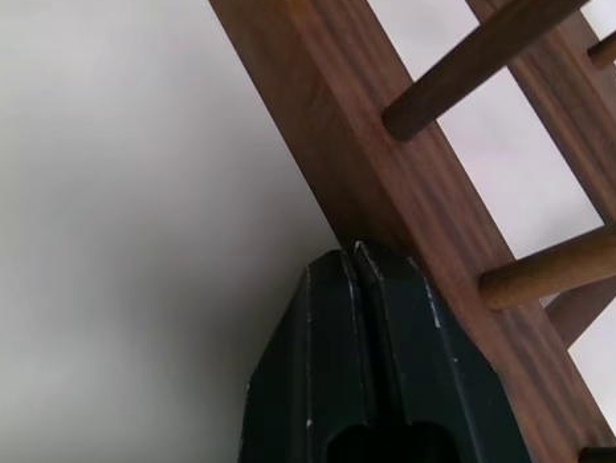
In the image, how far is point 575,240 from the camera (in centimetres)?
8.2

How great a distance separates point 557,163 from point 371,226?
3.49 inches

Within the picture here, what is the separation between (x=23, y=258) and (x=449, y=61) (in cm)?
7.4

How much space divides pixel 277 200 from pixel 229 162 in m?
0.012

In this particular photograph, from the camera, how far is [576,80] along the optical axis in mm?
155

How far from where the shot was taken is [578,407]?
101 millimetres

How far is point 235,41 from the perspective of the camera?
0.114 meters

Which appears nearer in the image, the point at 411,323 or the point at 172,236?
the point at 411,323

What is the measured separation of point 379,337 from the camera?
6.6 centimetres

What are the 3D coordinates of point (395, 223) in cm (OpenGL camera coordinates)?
(1.6, 0.1, -9.5)

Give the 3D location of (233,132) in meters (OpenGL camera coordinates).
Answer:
(-0.015, 0.020, -0.105)

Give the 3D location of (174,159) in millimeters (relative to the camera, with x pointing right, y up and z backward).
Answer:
(-25, 13, -97)

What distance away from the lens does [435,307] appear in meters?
0.071

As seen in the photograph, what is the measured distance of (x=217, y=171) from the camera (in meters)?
0.100

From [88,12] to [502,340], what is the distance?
9.9cm

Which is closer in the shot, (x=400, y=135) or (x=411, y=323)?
(x=411, y=323)

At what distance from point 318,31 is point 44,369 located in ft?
0.245

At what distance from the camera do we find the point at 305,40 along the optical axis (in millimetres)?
97

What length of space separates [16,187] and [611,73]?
0.167 meters

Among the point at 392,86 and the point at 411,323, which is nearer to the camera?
the point at 411,323

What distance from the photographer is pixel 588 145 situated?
0.517 ft
